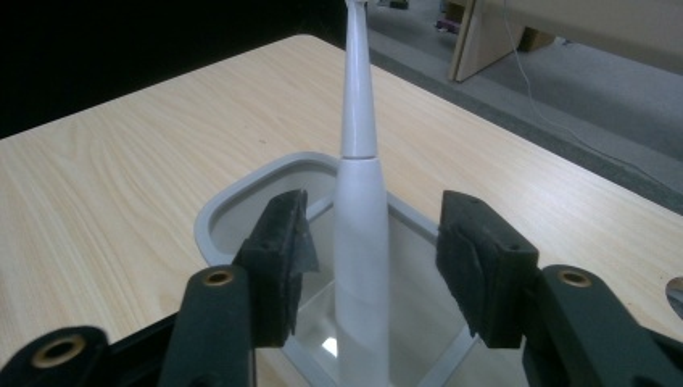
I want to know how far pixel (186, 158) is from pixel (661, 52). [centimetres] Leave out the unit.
153.9
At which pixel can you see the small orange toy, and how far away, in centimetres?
Small orange toy not visible.
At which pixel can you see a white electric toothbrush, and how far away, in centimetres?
(360, 234), 14.1 centimetres
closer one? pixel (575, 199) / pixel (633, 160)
pixel (575, 199)
